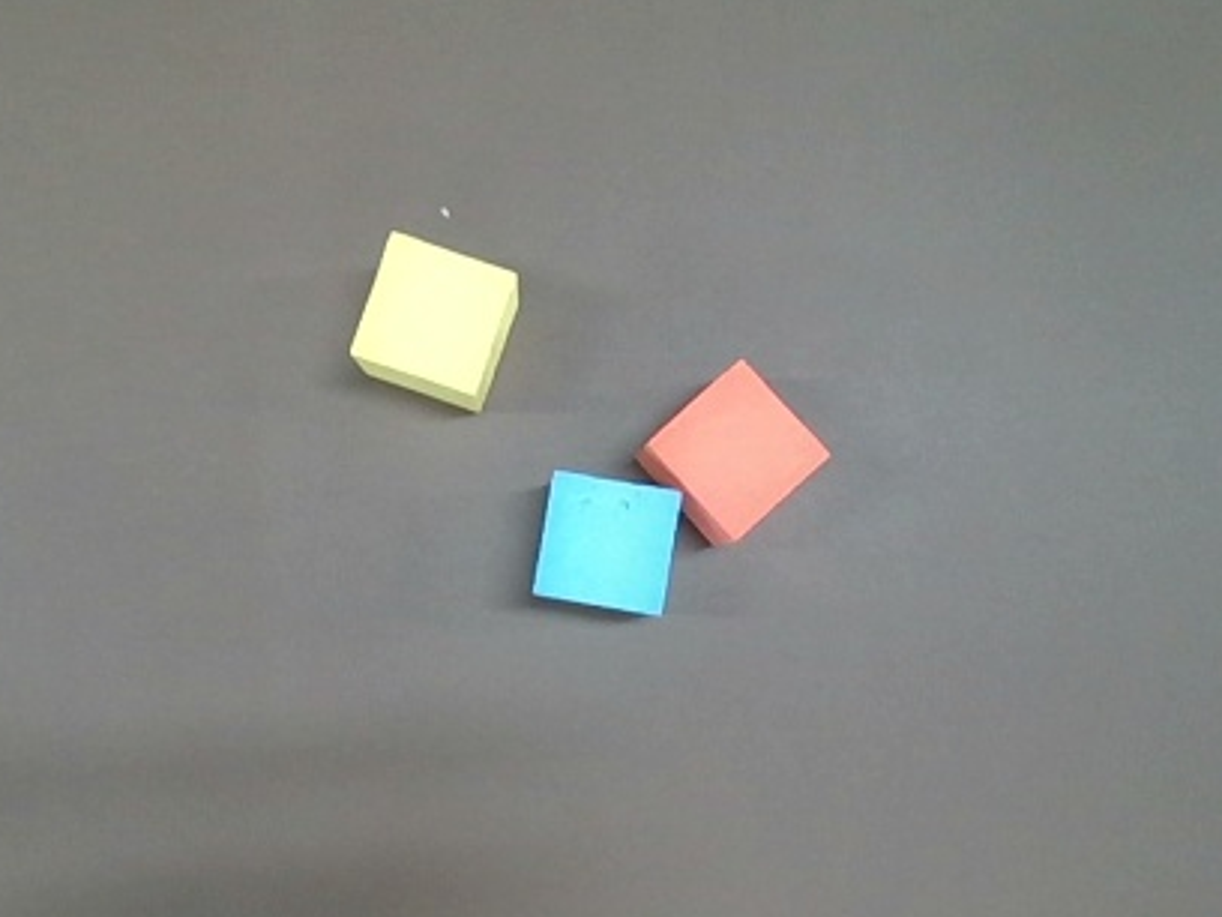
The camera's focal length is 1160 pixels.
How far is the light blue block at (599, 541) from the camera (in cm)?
53.6
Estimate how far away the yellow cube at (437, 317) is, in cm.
52.7
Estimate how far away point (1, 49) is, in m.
0.600
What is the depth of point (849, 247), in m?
0.586
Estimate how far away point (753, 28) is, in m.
0.584
